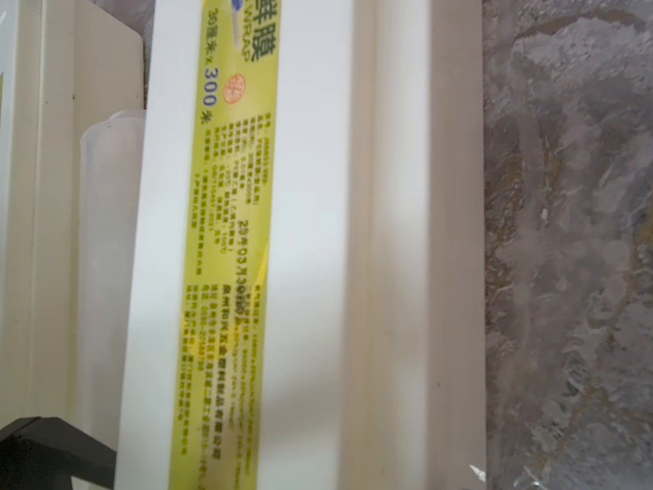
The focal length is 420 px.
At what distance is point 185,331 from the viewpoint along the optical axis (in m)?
0.114

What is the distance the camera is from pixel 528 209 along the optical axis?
0.159 m

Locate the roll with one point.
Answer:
(111,223)

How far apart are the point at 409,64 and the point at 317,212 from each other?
0.040 meters

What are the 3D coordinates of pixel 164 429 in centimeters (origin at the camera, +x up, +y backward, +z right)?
(-4.8, -11.1, -4.5)

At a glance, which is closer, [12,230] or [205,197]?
[205,197]

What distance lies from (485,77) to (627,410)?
0.407 ft

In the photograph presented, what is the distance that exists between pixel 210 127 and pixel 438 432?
9.7cm

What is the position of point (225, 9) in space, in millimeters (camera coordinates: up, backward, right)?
(64, -128, -30)

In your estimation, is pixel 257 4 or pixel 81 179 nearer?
pixel 257 4

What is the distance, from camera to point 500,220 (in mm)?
164

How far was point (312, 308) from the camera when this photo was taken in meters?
0.097

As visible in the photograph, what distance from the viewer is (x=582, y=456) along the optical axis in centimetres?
13.6

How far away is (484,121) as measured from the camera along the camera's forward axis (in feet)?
0.572

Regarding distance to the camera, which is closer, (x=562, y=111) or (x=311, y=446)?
(x=311, y=446)

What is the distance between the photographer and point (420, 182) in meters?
0.100

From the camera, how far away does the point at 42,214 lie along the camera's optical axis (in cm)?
24.6

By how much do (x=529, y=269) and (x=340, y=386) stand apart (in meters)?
0.098
